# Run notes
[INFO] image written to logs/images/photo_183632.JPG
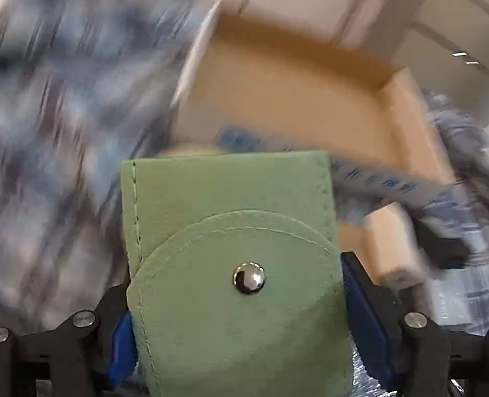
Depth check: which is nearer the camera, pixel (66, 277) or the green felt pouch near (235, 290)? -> the green felt pouch near (235, 290)
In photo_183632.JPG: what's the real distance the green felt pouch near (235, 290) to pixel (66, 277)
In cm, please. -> 10.8 centimeters
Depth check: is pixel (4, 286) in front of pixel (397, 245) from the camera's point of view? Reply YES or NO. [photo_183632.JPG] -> YES
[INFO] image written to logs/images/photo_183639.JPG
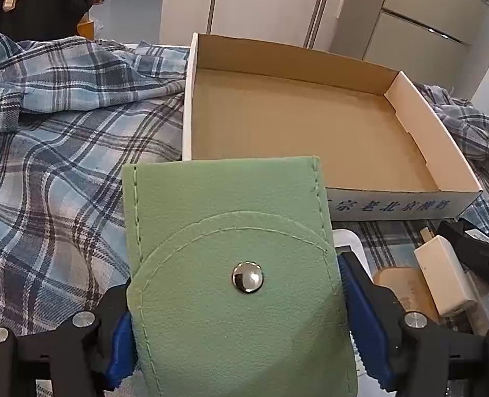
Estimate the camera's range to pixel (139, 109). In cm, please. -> 25.4 centimeters
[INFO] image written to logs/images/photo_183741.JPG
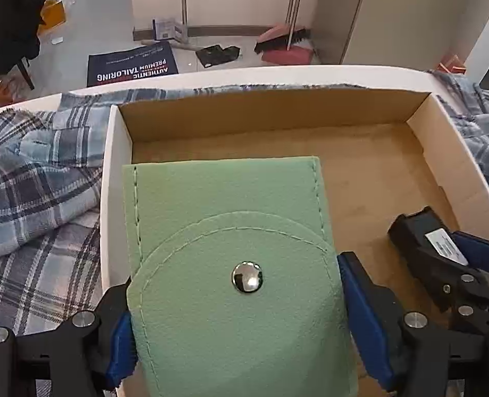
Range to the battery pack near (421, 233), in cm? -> 17.4 centimeters
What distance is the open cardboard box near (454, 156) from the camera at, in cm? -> 20.3 centimeters
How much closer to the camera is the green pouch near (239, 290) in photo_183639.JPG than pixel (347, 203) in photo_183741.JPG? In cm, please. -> 11.5 centimeters
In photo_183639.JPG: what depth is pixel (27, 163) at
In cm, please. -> 17.4 centimeters
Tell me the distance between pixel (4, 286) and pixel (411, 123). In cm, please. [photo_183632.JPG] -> 38.0 centimeters
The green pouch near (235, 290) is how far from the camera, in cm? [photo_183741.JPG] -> 9.1 centimeters
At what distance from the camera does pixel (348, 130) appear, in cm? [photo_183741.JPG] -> 23.5 centimeters
